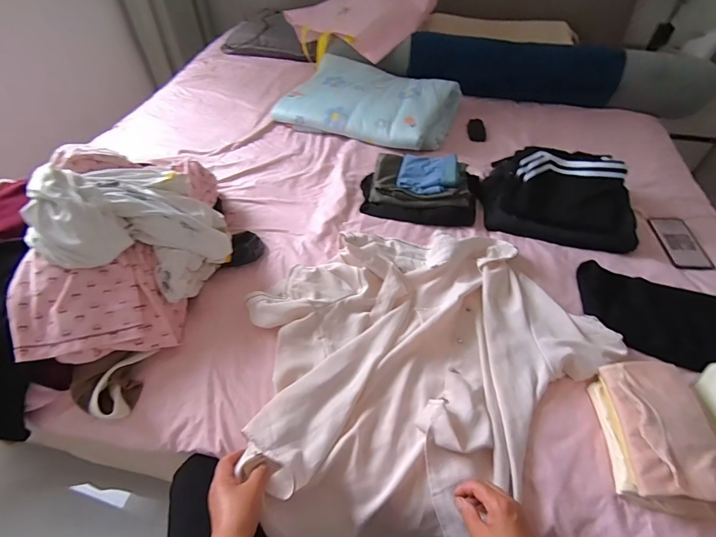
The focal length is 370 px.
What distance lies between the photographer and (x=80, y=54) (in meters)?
1.590

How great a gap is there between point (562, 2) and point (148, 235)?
2111 millimetres

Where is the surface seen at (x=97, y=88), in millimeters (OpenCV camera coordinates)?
(-1173, -811, 1679)

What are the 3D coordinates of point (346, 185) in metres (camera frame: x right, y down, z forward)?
(-0.029, -0.214, 0.959)

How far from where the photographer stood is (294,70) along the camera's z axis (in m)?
1.473

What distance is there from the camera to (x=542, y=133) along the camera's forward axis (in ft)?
3.891

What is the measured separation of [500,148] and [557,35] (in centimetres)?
88.9

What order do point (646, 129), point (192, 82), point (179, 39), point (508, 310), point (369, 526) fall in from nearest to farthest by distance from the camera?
point (369, 526) < point (508, 310) < point (646, 129) < point (192, 82) < point (179, 39)

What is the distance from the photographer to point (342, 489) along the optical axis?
1.825ft

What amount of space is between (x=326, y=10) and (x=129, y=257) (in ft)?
4.259

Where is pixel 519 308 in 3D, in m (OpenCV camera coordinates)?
(0.303, 0.075, 0.699)

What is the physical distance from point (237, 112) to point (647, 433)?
4.369 feet

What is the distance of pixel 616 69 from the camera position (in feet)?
4.085

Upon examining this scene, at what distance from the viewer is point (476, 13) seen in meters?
2.111

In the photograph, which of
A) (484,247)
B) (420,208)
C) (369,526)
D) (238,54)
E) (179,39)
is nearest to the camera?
(369,526)

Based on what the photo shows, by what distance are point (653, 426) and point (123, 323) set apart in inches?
31.92

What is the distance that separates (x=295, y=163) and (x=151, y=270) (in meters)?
0.521

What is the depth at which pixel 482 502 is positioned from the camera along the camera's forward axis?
459mm

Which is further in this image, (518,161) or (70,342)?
(518,161)

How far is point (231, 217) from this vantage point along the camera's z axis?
90.9 centimetres

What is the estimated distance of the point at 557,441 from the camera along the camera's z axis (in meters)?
0.565

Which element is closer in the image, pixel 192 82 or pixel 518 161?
pixel 518 161

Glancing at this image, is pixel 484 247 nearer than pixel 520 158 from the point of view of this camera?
Yes
